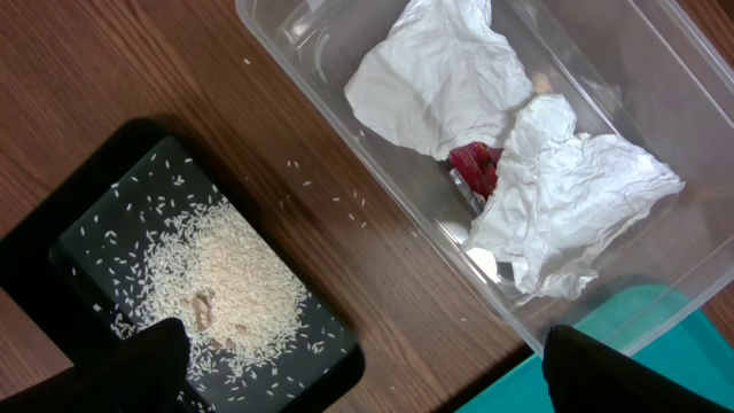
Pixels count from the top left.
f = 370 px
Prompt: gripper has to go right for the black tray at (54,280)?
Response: Nope

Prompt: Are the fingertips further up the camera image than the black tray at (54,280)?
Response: Nope

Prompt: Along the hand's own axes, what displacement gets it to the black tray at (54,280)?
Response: 0.280 metres to the left / 0.131 metres down / 0.196 metres forward

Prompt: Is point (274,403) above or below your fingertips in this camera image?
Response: Below

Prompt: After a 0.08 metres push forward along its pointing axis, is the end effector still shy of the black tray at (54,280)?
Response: Yep

